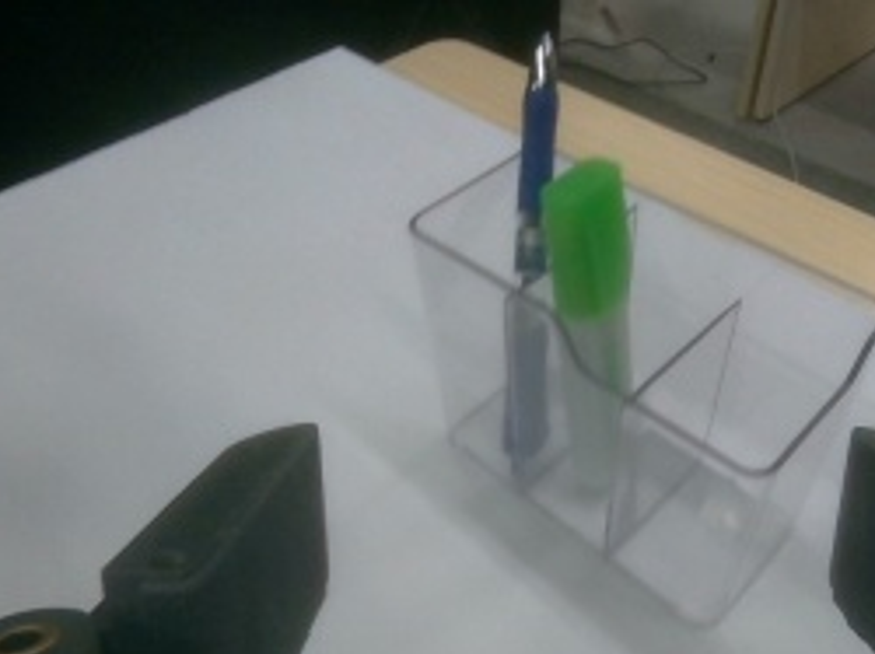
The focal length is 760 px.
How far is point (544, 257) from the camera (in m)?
0.259
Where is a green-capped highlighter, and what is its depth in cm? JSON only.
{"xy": [586, 218], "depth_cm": 20.5}
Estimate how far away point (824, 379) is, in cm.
21.9
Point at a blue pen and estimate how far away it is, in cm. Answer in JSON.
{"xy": [523, 428], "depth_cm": 25.3}
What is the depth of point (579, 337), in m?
0.223
